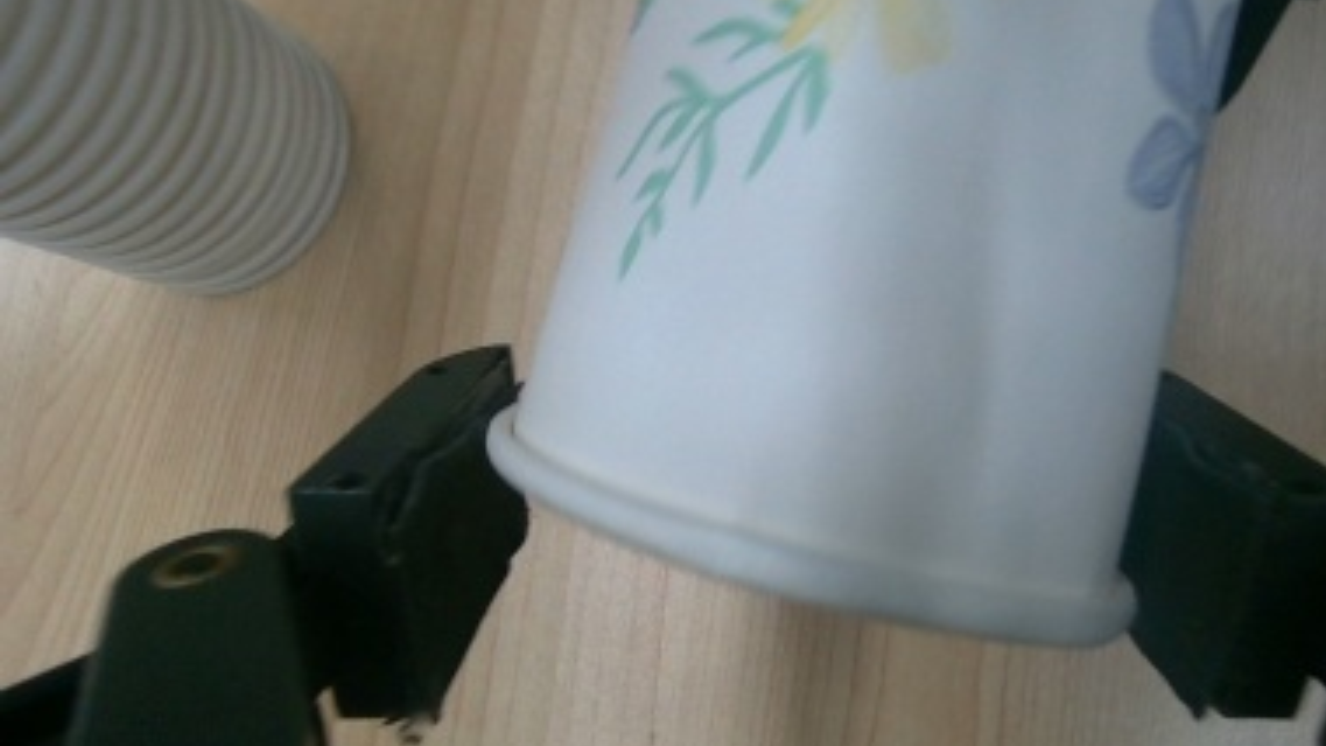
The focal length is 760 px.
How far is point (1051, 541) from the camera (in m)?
0.068
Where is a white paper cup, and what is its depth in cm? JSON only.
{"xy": [837, 404], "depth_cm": 6.4}
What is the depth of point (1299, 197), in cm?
15.1
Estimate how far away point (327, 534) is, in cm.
7.0
